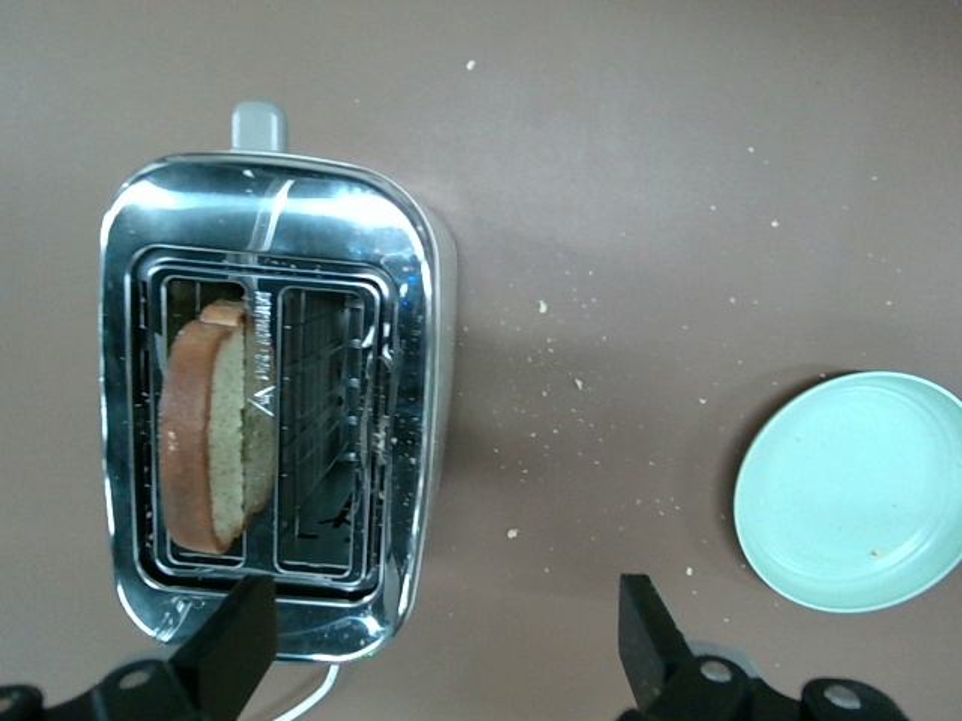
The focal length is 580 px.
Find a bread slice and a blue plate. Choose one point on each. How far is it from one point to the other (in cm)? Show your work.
Bread slice: at (212, 494), depth ≈ 23.2 cm
Blue plate: at (850, 479), depth ≈ 46.4 cm
Offset in the image plane ≈ 40.3 cm
Depth offset = 46.4 - 23.2 = 23.2 cm
Total distance = √(offset in the image plane² + depth offset²) = √(40.3² + 23.2²) = 46.5 cm
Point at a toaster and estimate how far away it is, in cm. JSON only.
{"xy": [338, 266], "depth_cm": 25.4}
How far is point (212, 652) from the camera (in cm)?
11.6
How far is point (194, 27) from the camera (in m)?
0.402
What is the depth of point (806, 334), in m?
0.445
